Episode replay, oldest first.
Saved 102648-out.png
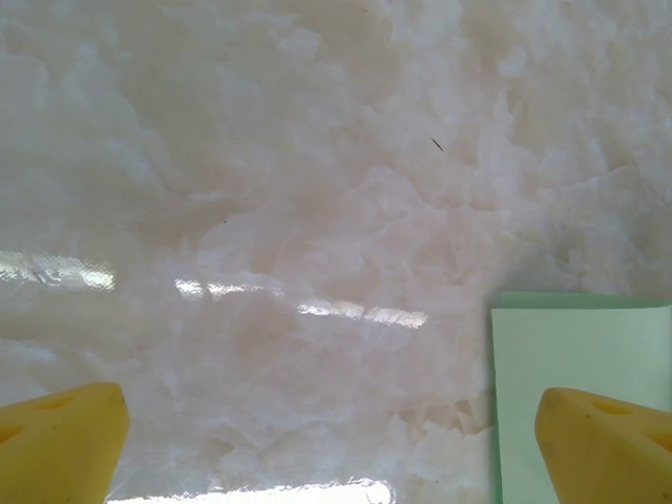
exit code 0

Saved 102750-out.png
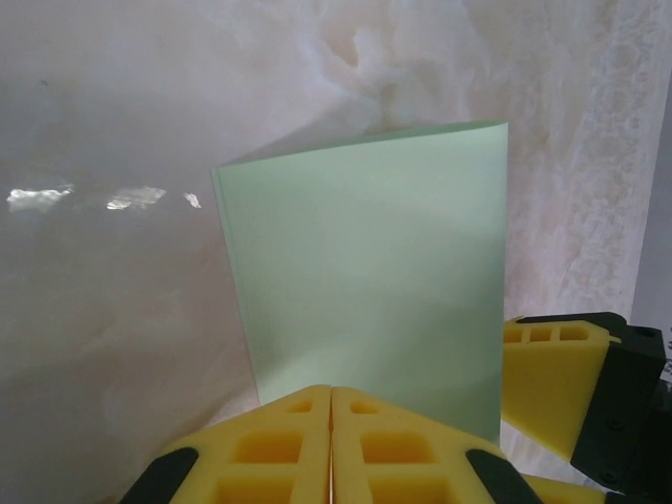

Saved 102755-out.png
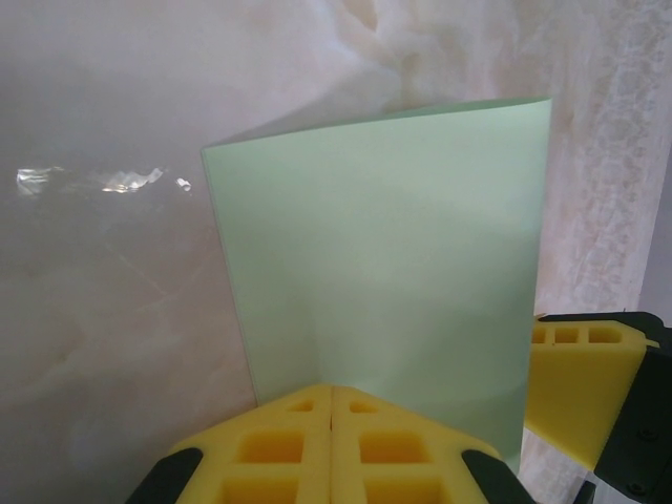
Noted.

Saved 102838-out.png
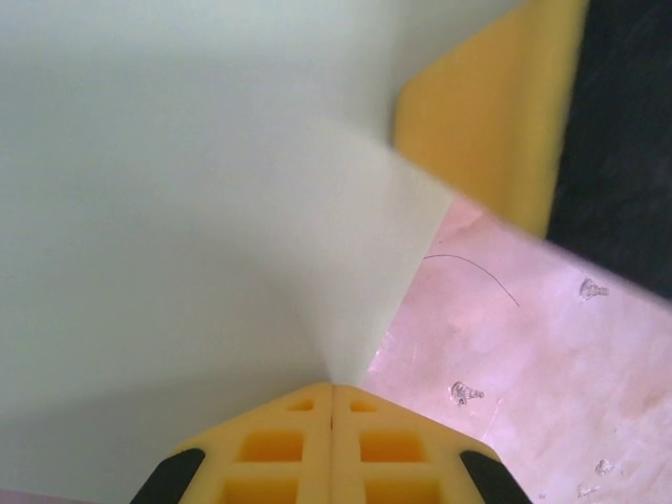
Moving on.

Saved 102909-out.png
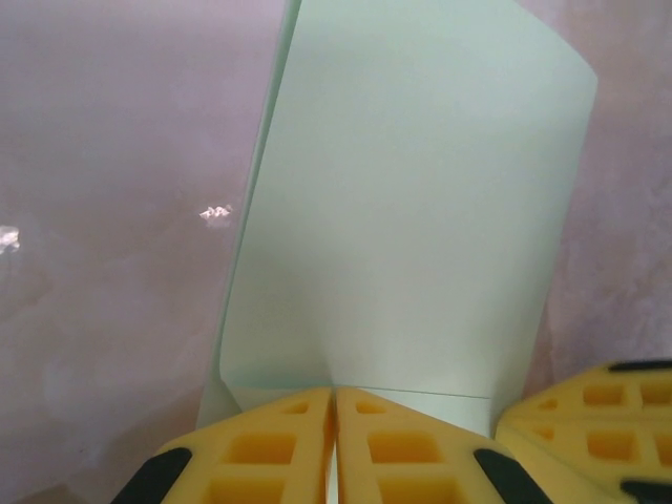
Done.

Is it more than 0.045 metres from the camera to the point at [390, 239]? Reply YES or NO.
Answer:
YES
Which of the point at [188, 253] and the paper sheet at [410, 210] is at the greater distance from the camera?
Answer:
Between the point at [188, 253] and the paper sheet at [410, 210], the greater distance from the camera belongs to the paper sheet at [410, 210].
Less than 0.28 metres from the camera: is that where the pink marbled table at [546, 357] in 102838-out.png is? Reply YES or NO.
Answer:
YES
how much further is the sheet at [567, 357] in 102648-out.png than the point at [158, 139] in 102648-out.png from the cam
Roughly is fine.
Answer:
Relative to the point at [158, 139] in 102648-out.png, the sheet at [567, 357] in 102648-out.png is further back by 0.04 metres.
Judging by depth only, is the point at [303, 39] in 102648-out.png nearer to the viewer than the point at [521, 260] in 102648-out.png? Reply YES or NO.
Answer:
YES
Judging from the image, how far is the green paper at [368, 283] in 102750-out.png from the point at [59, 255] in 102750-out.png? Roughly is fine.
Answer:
The direct distance between the green paper at [368, 283] in 102750-out.png and the point at [59, 255] in 102750-out.png works out to 0.07 metres.
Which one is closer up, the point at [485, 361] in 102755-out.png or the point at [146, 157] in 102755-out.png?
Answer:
In the depth comparison of the point at [485, 361] in 102755-out.png and the point at [146, 157] in 102755-out.png, the closer one is the point at [146, 157] in 102755-out.png.
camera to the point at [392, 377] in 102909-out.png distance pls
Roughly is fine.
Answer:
The point at [392, 377] in 102909-out.png sits 0.10 metres from the camera.
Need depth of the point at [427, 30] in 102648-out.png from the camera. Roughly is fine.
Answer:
The camera sees the point at [427, 30] in 102648-out.png at a depth of 0.22 metres.
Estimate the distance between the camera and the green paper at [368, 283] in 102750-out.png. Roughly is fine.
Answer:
The range from the camera to the green paper at [368, 283] in 102750-out.png is 0.10 metres.
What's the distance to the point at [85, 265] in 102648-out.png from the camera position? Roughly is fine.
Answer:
The distance between the lens and the point at [85, 265] in 102648-out.png is 0.16 metres.
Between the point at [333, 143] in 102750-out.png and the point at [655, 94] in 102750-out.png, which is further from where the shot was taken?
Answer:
Of the point at [655, 94] in 102750-out.png and the point at [333, 143] in 102750-out.png, the one with the larger depth is the point at [655, 94] in 102750-out.png.
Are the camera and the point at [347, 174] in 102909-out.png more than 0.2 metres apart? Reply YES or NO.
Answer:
NO
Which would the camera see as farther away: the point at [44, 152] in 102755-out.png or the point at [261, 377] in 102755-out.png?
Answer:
Depth comparison of the point at [44, 152] in 102755-out.png and the point at [261, 377] in 102755-out.png: the farther is the point at [261, 377] in 102755-out.png.
